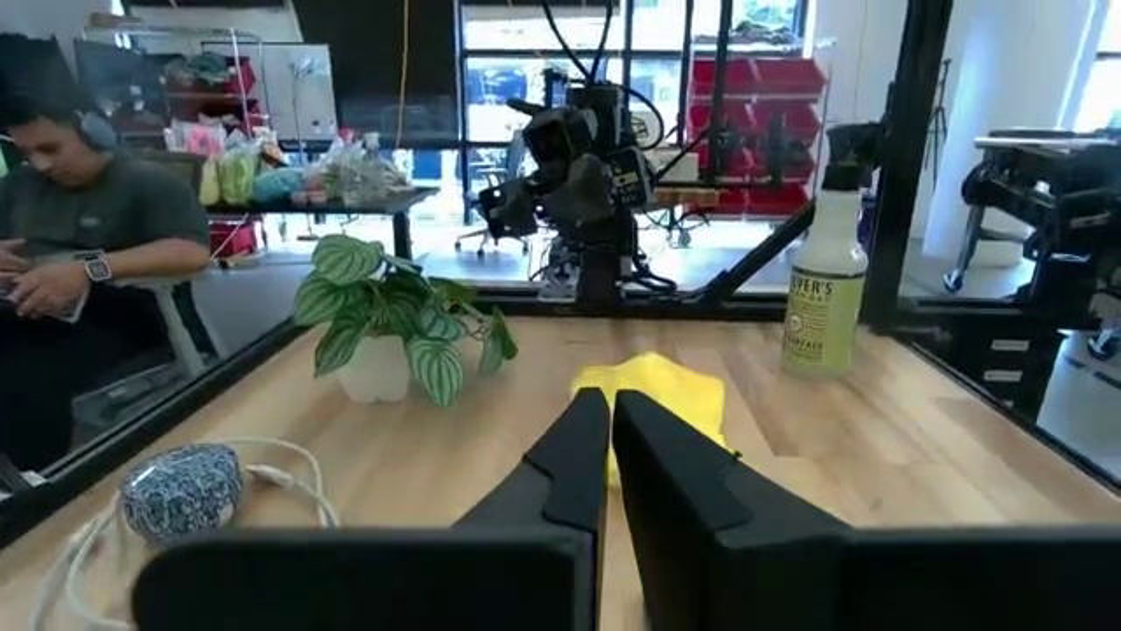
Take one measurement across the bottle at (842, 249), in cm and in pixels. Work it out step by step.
True size ≈ 5.4 cm
Edge pixels: (804, 243), (864, 253)
Size in the image = √((864 − 804)² + (253 − 243)²) = 61 px
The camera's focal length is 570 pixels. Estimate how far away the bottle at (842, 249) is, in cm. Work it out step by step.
Depth = focal length × true size ÷ size in the image = 570 × 5.4 ÷ 61 = 50.5 cm
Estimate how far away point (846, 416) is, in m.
0.470
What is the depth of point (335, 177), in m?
2.413
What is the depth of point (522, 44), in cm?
355.4
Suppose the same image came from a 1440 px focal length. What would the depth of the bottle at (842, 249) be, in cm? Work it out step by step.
Depth = focal length × true size ÷ size in the image = 1440 × 5.4 ÷ 61 = 127.5 cm
